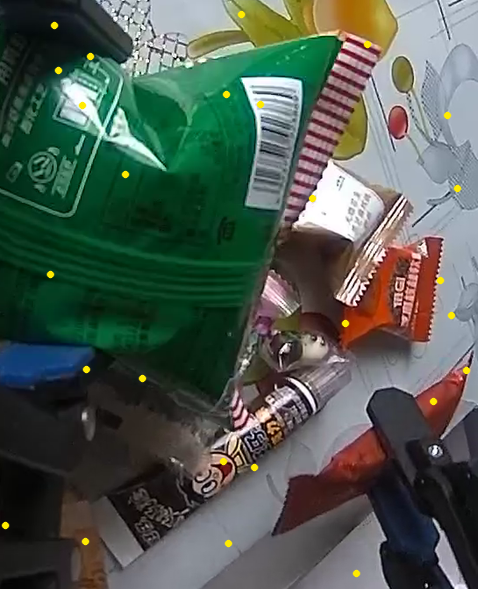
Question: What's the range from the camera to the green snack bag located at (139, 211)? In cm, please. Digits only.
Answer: 12.1

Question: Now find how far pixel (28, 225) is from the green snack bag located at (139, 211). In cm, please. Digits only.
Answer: 2.1

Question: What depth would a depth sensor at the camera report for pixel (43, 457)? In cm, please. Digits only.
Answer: 8.9

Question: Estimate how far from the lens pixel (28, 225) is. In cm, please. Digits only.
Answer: 11.8

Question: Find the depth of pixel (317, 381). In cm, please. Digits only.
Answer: 29.2

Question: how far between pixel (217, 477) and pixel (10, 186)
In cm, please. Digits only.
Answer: 18.4

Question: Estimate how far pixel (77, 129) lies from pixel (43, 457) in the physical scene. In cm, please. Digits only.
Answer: 6.0

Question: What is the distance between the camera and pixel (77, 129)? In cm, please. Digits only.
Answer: 11.5

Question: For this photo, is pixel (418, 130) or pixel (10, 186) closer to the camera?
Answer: pixel (10, 186)

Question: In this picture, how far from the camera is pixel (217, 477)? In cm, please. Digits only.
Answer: 26.8

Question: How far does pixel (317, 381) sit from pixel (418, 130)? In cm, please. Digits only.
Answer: 15.4

